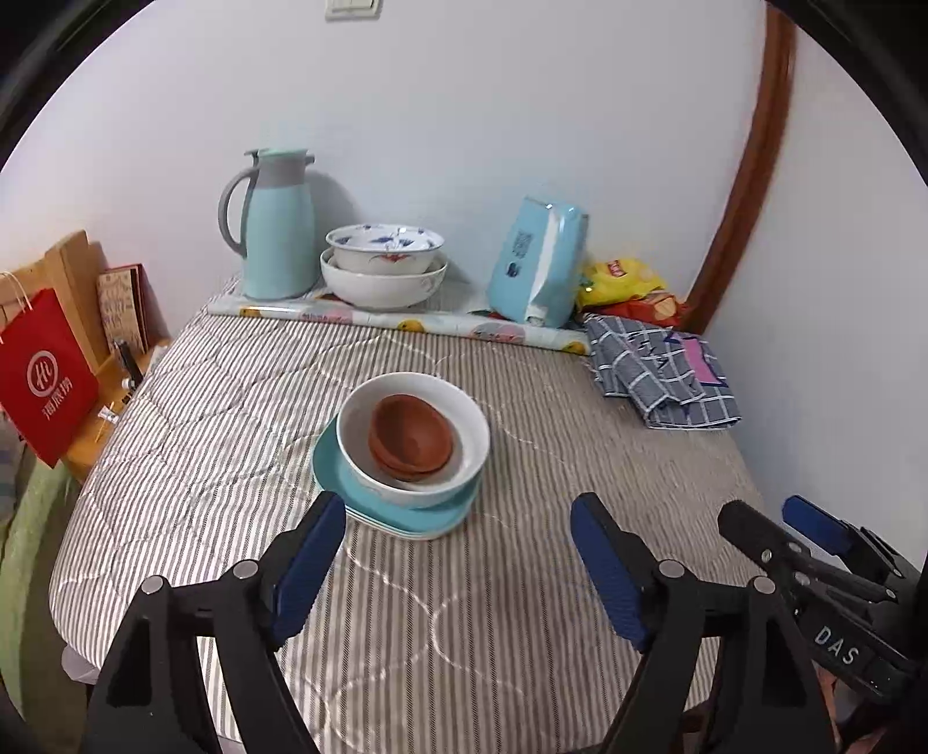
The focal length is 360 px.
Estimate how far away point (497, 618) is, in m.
0.248
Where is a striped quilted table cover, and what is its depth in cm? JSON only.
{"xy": [233, 418], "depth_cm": 33.7}
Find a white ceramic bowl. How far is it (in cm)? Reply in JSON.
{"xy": [473, 459], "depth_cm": 28.8}
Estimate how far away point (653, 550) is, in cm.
30.9
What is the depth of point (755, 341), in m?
0.527
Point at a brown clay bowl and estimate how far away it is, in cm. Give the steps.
Pixel: (410, 437)
Edges: (372, 413), (445, 466)
Size in the image = sqrt((445 - 372)^2 + (466 - 413)^2) = 90 px
True size: about 7.2 cm
Distance from the camera = focal length * true size / size in the image = 360 * 7.2 / 90 = 28.8 cm
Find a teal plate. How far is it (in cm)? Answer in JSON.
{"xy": [330, 465], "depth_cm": 29.5}
